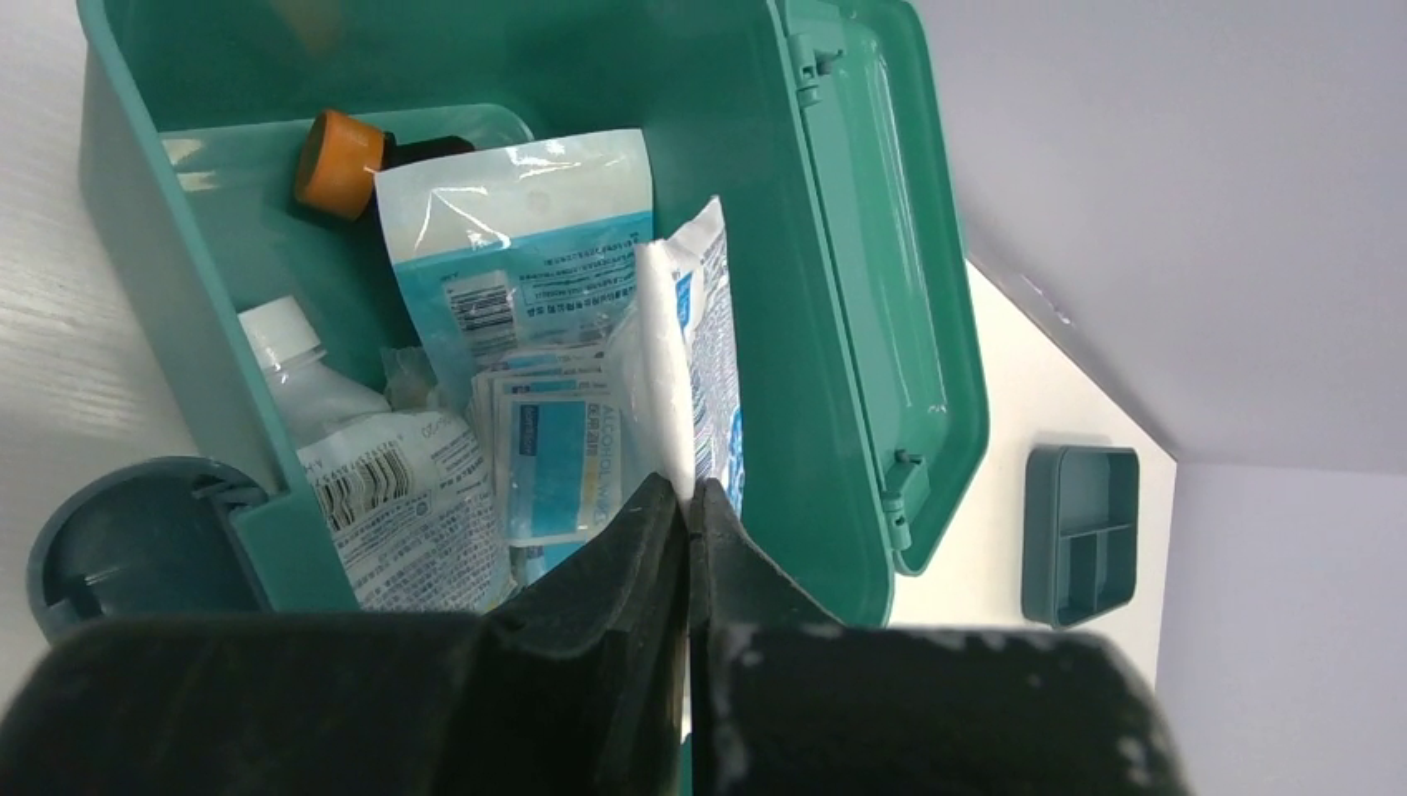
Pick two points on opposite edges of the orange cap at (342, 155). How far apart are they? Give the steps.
Real span: about 2.7 cm
Edge pixels: (324, 209), (354, 120)
Apparent span = sqrt((354 - 324)^2 + (209 - 120)^2) = 94 px
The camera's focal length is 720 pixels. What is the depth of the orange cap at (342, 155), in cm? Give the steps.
Depth = focal length * real span / apparent span = 720 * 2.7 / 94 = 20.7 cm
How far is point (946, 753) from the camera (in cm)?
3.0
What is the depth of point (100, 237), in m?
0.196
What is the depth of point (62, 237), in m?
0.191
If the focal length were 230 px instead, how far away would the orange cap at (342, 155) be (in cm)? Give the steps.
Depth = focal length * real span / apparent span = 230 * 2.7 / 94 = 6.6 cm
